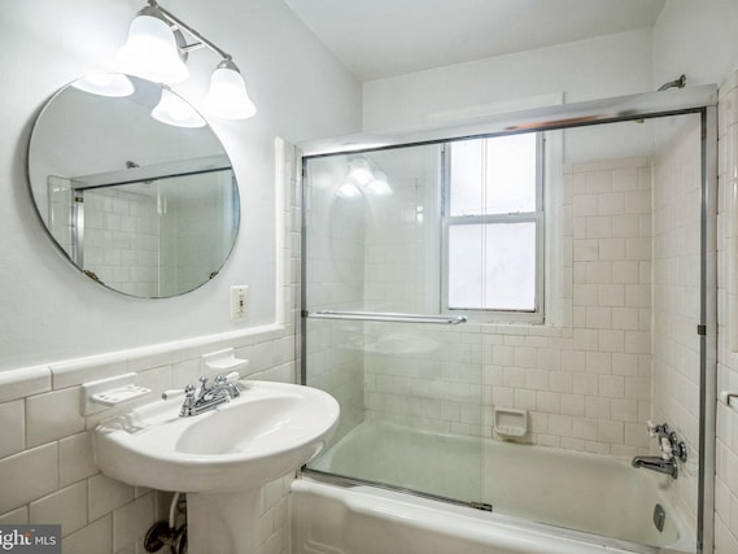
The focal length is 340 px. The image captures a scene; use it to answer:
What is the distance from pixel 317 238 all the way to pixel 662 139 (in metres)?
1.62

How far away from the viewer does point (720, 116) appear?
978 millimetres

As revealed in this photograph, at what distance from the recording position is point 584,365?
173 centimetres

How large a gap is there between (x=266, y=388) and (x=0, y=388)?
657 millimetres

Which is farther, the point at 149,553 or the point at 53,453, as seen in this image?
the point at 149,553

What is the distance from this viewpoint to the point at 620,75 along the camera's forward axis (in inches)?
66.6

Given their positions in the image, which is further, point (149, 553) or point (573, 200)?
point (573, 200)

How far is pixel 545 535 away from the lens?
3.55ft

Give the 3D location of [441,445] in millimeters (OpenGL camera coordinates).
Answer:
(338, -779, -1537)

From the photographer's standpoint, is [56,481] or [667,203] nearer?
[56,481]

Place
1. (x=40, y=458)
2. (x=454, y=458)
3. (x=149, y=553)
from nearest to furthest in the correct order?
1. (x=40, y=458)
2. (x=149, y=553)
3. (x=454, y=458)

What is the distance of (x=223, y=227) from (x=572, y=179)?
1712 mm

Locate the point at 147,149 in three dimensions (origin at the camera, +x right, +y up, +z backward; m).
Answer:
(-0.64, 0.37, -1.01)

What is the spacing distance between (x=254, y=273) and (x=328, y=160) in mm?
657

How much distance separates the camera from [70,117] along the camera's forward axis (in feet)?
2.76

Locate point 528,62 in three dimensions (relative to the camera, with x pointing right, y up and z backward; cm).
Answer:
(91, 122, -186)

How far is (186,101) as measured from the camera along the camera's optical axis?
1094mm

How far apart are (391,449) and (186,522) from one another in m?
0.85

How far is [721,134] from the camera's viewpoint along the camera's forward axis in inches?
38.4

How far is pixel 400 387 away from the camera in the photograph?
1.67 metres

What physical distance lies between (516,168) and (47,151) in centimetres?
180

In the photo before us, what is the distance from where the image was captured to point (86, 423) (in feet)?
2.78

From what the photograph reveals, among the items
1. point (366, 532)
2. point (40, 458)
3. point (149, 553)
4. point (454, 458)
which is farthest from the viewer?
point (454, 458)
